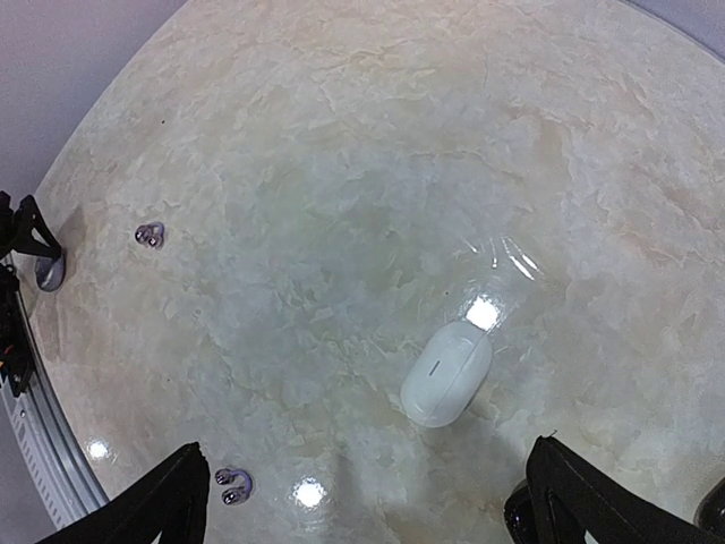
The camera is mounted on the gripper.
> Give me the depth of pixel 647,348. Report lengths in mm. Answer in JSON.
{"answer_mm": 197}
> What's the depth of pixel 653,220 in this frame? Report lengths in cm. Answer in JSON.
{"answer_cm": 21.4}
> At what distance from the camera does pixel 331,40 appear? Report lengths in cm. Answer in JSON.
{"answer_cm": 33.1}
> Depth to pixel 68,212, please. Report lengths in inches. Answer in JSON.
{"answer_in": 15.4}
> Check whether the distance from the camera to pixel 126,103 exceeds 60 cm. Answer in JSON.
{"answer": false}
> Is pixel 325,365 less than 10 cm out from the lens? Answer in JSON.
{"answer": false}
